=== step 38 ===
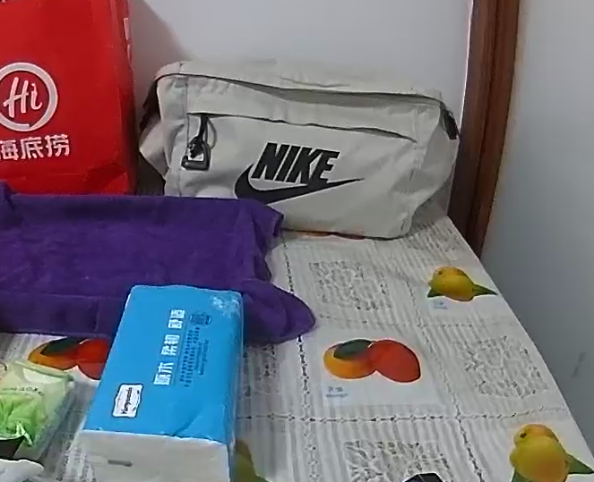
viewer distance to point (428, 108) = 64.5 cm.
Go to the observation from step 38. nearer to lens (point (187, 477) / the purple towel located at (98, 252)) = Point (187, 477).
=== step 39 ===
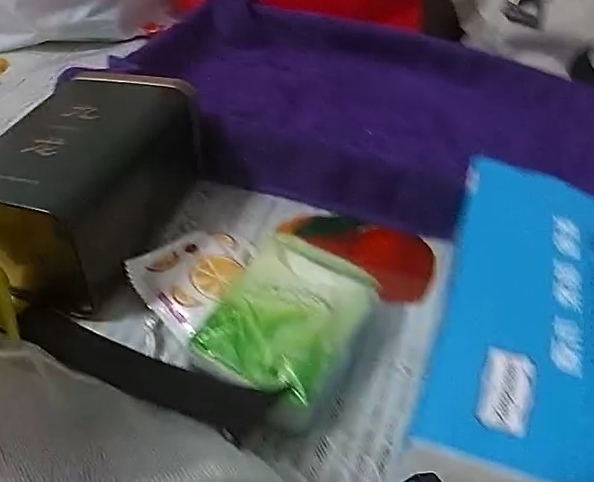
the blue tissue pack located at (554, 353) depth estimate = 16.2 cm.
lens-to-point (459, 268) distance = 19.7 cm.
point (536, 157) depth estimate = 35.7 cm.
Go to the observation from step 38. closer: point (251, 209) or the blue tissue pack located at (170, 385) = The blue tissue pack located at (170, 385).
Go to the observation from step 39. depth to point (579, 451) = 13.9 cm.
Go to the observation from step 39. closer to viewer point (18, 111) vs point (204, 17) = Point (18, 111).
